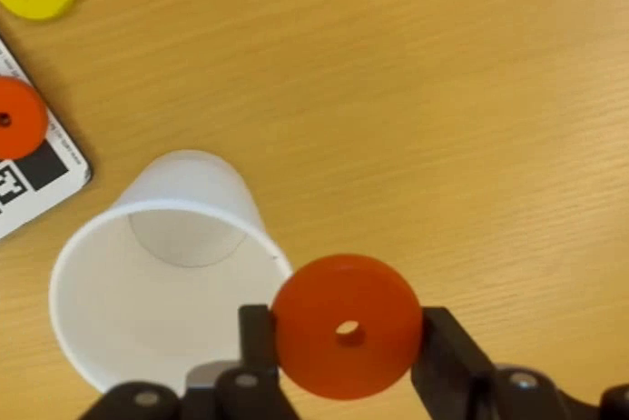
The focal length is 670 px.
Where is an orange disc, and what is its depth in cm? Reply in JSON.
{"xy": [328, 309], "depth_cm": 16.1}
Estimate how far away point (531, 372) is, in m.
0.128
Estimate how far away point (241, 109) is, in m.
0.312
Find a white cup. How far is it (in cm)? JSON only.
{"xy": [160, 291], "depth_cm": 31.8}
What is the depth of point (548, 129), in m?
0.315
